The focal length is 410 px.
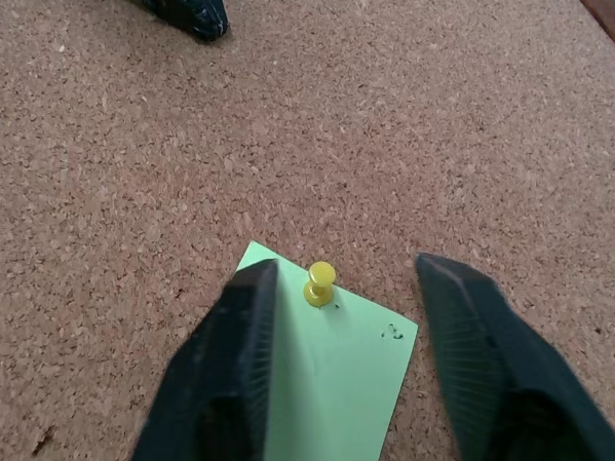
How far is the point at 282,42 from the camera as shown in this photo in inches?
5.99

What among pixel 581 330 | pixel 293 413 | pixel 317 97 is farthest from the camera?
pixel 317 97

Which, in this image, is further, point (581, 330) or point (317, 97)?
point (317, 97)

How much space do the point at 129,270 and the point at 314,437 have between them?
0.206 ft

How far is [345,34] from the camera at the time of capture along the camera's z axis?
160mm

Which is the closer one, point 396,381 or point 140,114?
point 396,381

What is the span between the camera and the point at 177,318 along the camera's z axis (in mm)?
103

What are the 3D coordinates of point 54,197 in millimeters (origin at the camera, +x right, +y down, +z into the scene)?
(-70, -9, 112)

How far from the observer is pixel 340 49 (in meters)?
0.155

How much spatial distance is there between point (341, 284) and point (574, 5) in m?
0.194

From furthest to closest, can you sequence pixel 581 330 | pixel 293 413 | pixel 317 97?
pixel 317 97 > pixel 581 330 > pixel 293 413

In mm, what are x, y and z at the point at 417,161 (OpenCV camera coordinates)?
(37, -23, 137)

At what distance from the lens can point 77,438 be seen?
0.088 meters

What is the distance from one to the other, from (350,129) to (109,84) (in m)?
0.081

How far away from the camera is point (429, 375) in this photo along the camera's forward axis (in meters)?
0.106

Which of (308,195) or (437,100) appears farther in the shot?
(437,100)

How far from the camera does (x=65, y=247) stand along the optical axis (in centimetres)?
10.6

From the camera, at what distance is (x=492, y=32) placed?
0.577ft

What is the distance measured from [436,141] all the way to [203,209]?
0.275 feet

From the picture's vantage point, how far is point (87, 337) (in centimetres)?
9.7

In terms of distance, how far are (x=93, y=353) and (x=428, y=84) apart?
0.142 m

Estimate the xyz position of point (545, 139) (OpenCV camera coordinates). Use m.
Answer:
(0.091, -0.035, 0.152)

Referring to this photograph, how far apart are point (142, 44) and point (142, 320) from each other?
98 mm
